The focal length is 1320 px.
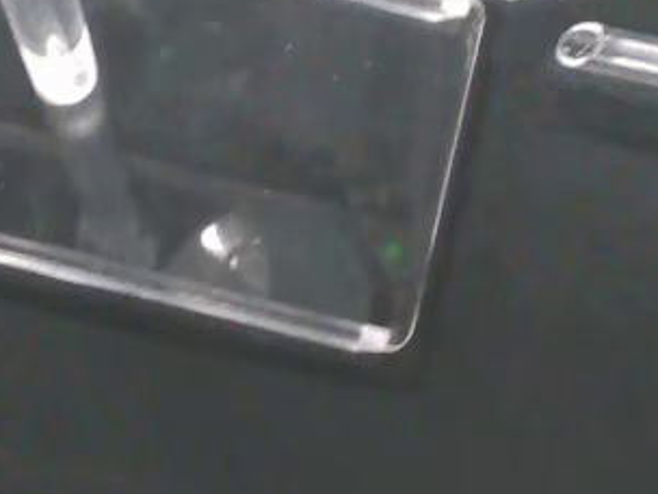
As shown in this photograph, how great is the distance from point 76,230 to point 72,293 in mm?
16

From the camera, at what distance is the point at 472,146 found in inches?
13.34

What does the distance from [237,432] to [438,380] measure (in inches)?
2.00

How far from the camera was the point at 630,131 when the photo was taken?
1.126 ft

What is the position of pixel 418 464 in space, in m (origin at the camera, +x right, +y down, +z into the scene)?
(0.022, 0.053, 0.318)

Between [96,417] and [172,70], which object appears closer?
[96,417]

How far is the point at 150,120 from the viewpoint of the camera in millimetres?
333

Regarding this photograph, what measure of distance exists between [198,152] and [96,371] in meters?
0.06

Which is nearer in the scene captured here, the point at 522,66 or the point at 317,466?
the point at 317,466

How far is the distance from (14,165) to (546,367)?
141 mm

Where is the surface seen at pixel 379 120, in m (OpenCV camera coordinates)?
(0.013, -0.032, 0.338)

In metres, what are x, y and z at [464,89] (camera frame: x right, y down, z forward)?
(0.035, -0.040, 0.341)

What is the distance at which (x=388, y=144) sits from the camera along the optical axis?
33.6 cm

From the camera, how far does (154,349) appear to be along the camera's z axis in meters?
0.32

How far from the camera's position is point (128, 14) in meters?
0.34

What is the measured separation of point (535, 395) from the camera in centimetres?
32.5

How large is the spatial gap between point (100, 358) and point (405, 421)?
7.6 cm

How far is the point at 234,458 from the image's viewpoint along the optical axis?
1.035 ft

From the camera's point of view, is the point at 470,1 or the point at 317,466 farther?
the point at 470,1

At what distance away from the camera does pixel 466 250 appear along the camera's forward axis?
332mm

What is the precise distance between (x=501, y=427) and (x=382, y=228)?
57 millimetres
